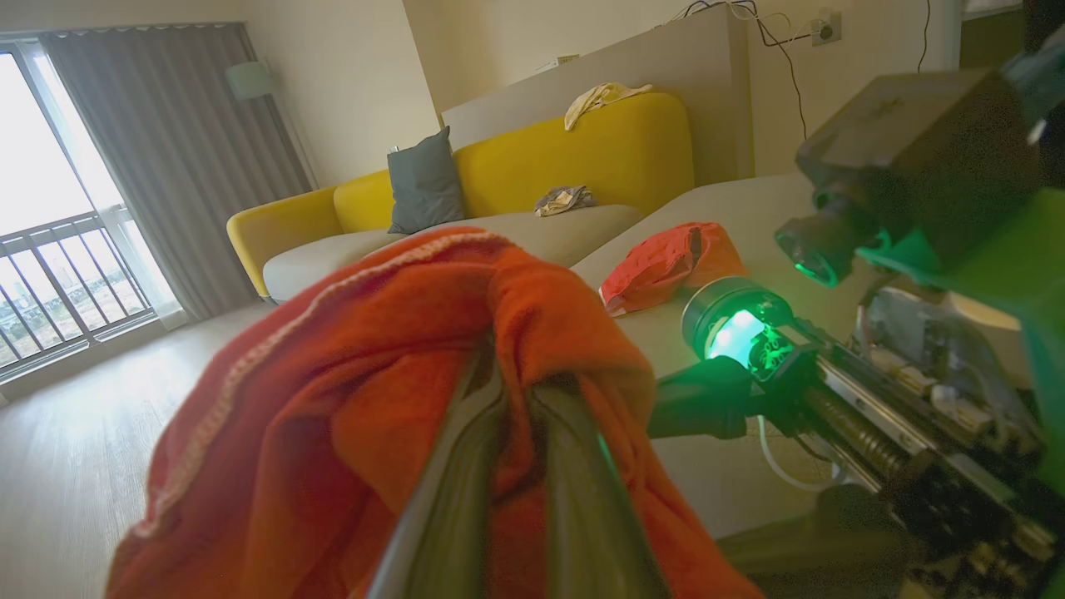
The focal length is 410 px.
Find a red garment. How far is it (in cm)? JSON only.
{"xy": [686, 256], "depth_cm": 53.3}
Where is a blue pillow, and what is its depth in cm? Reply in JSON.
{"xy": [423, 173], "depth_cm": 180.2}
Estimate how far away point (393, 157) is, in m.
1.939
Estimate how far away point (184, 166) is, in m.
2.671
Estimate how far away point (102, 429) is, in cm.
152.0
